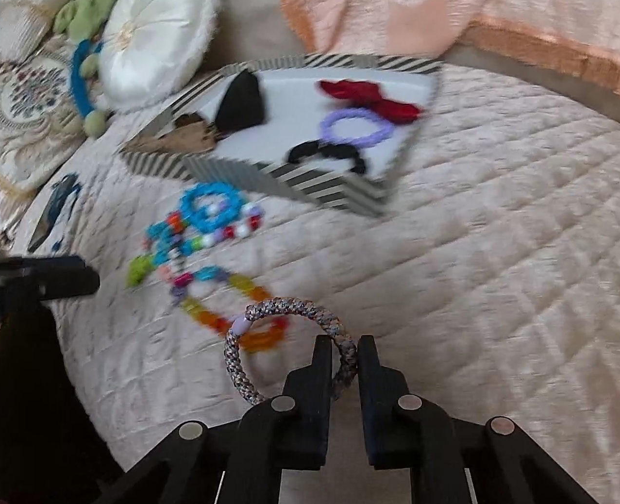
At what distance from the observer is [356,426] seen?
122mm

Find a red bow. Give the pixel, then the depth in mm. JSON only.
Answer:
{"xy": [369, 97], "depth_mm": 252}

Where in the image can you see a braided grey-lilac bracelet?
[282,308]

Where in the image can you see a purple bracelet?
[355, 128]

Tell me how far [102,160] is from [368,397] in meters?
0.53

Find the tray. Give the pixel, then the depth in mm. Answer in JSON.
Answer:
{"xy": [335, 196], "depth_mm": 195}

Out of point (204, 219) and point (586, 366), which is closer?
point (586, 366)

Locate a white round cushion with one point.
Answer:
(160, 31)

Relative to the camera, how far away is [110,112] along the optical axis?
0.58m

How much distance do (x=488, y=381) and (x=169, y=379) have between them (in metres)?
0.18

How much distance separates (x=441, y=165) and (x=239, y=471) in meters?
0.23

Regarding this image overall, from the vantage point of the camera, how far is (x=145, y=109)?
50.7 cm

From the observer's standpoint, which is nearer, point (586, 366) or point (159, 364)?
point (586, 366)

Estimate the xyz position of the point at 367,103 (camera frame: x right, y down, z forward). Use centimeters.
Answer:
(5.2, -14.3, 25.8)

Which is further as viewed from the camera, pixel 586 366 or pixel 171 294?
pixel 171 294

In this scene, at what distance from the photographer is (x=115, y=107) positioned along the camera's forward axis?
54.1cm

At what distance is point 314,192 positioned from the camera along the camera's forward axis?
20.1 centimetres

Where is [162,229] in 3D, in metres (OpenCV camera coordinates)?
(-0.122, -0.019, 0.226)

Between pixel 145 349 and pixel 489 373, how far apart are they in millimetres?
206

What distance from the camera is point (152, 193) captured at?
0.28m

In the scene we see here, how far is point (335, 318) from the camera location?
120 mm

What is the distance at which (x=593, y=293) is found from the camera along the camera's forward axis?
12.3cm

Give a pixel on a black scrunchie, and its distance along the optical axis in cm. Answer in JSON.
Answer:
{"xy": [328, 153], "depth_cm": 23.5}
